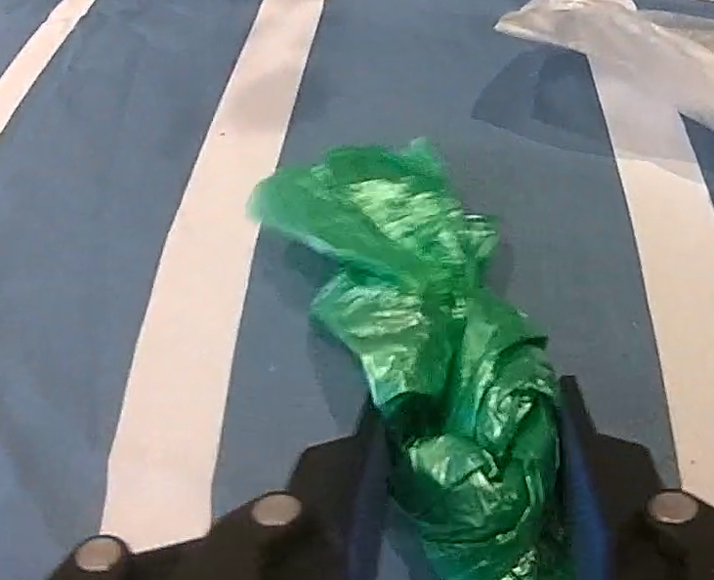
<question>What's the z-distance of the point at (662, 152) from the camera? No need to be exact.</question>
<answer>around 17 centimeters</answer>
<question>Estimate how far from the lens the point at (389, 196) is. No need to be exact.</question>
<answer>around 14 centimeters</answer>
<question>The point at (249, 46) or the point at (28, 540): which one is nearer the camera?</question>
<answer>the point at (28, 540)</answer>
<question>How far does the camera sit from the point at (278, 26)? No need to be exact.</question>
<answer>around 23 centimeters</answer>
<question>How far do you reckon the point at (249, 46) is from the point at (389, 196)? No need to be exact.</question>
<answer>around 12 centimeters</answer>
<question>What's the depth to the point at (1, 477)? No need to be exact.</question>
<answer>around 13 centimeters</answer>
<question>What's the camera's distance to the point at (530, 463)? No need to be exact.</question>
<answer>around 10 centimeters</answer>
